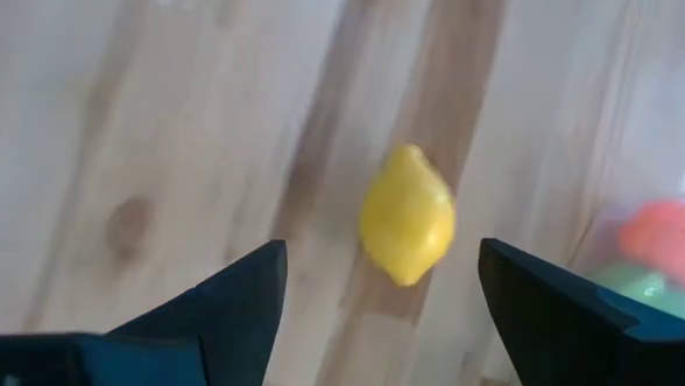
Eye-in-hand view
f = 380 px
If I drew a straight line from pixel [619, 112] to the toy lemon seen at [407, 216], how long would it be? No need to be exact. About 16 centimeters, straight-line.
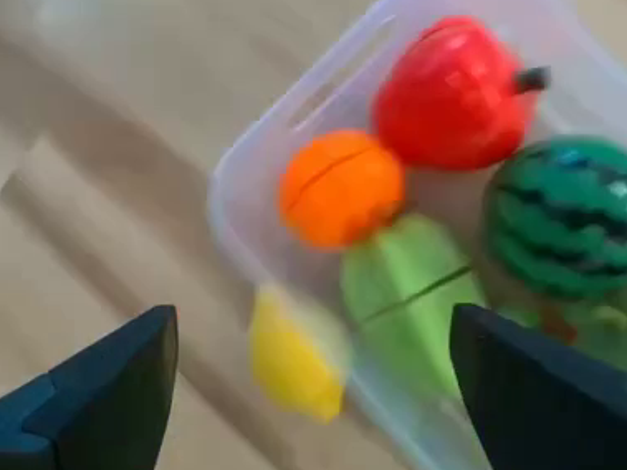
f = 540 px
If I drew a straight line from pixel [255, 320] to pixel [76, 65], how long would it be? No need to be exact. About 17 centimeters, straight-line.
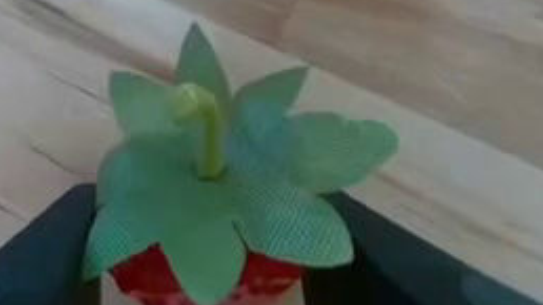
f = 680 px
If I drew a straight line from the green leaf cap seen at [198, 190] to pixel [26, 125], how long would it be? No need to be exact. About 4 centimeters, straight-line.
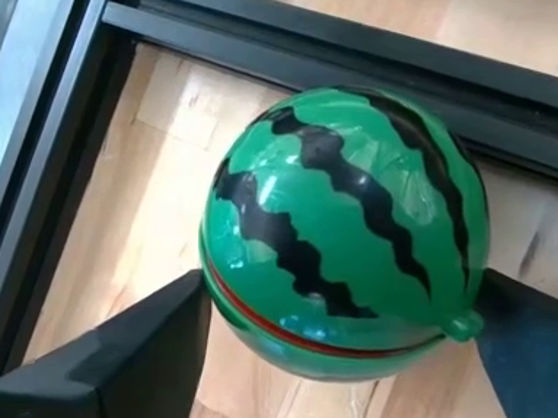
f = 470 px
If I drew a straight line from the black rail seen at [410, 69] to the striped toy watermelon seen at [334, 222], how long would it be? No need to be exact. About 6 centimeters, straight-line.
